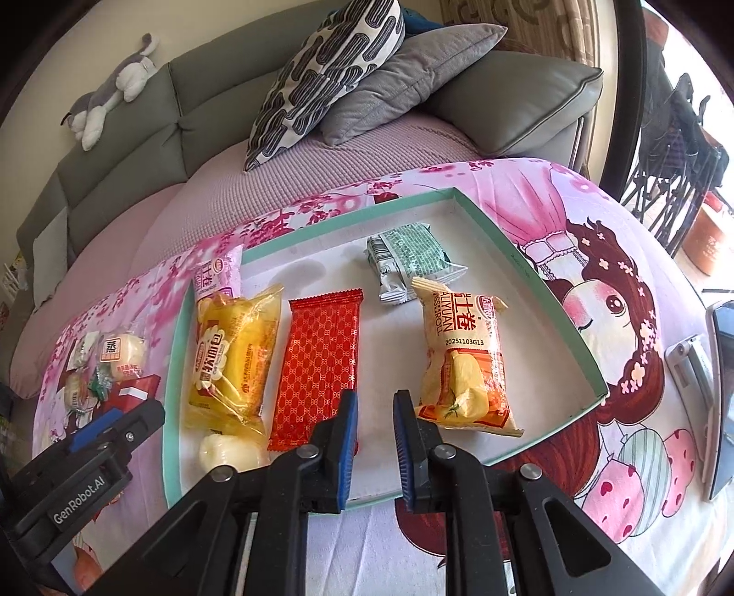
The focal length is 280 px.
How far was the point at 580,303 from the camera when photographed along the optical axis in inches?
7.18

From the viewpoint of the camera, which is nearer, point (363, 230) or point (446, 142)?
point (363, 230)

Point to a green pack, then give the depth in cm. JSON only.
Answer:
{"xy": [408, 257], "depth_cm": 20.2}

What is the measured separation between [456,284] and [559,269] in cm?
9.9

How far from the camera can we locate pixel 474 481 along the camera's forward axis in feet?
0.21

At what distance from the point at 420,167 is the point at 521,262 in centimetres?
25.9

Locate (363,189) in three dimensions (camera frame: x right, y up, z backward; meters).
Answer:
(-0.011, 0.165, -0.320)

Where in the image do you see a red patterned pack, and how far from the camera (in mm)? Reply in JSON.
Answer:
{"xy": [321, 358], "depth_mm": 188}

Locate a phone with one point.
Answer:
(720, 394)

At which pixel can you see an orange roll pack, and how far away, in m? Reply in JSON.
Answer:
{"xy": [464, 358], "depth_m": 0.137}

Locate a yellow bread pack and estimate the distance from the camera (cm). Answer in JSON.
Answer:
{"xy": [234, 358], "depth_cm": 15.8}

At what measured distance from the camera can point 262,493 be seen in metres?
0.06

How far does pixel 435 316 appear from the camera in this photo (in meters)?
0.16

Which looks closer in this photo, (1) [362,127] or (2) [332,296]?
(2) [332,296]

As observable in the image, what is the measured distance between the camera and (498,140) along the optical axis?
13.18 inches

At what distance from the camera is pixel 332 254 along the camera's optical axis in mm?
265

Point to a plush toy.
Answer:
(110, 87)

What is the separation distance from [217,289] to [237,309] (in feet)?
0.21

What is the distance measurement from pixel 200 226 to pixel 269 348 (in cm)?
34.1

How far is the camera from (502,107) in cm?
31.3

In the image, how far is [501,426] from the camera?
131 mm

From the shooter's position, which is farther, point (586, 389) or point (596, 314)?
point (596, 314)

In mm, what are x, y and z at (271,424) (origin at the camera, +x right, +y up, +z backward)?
(-70, -70, -178)
